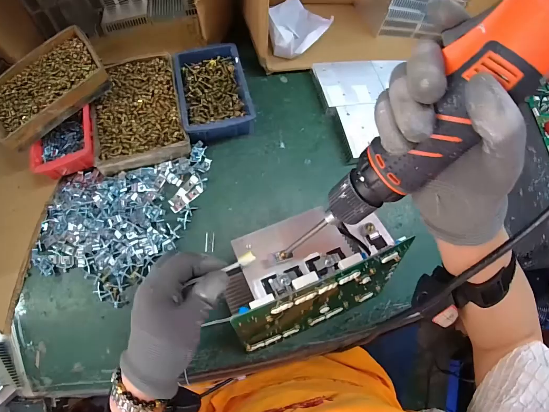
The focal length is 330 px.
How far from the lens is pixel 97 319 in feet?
1.192

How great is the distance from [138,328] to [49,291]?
23.0cm

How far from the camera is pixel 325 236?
32.5 cm

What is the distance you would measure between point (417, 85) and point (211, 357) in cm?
37.9

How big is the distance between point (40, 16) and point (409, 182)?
23.02 inches

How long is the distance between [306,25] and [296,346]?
51.3cm

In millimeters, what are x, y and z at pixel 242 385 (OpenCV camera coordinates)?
(-44, 271, 436)

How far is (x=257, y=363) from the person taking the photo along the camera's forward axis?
386 millimetres

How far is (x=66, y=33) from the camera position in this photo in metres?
0.372

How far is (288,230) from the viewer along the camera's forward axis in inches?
13.08

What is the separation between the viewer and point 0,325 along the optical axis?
1.080 feet

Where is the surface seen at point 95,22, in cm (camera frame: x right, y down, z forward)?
(-31.1, -34.1, 45.3)

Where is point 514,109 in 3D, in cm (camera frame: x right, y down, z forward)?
(11.2, -4.6, 11.5)

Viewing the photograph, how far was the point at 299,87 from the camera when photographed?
50.1cm

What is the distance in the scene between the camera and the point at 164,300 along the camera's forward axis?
0.254m

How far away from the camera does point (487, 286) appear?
0.220 meters
